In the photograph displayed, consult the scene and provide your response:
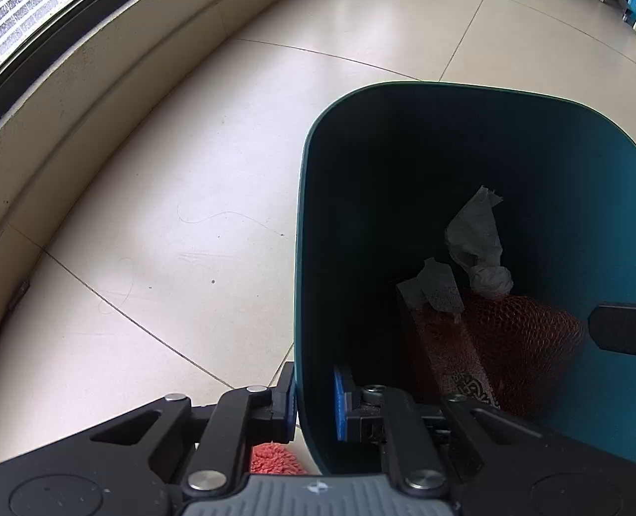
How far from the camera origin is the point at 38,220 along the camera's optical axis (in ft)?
1.817

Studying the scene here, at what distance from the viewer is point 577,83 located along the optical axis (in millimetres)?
648

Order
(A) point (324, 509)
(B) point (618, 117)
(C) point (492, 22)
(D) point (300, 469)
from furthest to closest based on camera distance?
(C) point (492, 22)
(B) point (618, 117)
(D) point (300, 469)
(A) point (324, 509)

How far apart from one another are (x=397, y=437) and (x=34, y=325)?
662 mm

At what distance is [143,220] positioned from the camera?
0.559 m

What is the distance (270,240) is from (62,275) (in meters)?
0.373

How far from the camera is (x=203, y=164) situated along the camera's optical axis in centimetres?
59.6

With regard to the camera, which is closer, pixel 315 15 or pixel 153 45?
pixel 153 45

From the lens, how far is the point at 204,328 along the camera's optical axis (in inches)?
18.36

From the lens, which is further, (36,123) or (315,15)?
(315,15)

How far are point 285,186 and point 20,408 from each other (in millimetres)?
571

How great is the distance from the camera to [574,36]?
763mm

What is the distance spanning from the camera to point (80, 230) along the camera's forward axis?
1.872ft

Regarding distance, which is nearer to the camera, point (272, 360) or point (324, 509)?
point (324, 509)

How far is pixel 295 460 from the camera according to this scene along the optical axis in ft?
1.155

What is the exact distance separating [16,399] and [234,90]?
69.3 cm

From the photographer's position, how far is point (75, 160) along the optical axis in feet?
1.927

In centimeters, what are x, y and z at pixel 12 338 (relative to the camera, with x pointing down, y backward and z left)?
(12.6, -49.7, 54.9)

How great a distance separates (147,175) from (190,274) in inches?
9.03

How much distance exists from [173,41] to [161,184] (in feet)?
1.171

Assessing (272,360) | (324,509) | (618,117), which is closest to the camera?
(324,509)

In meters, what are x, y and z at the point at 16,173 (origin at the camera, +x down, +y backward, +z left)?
(-0.163, -0.483, 0.518)

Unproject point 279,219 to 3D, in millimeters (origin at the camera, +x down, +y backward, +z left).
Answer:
(-55, -532, 54)
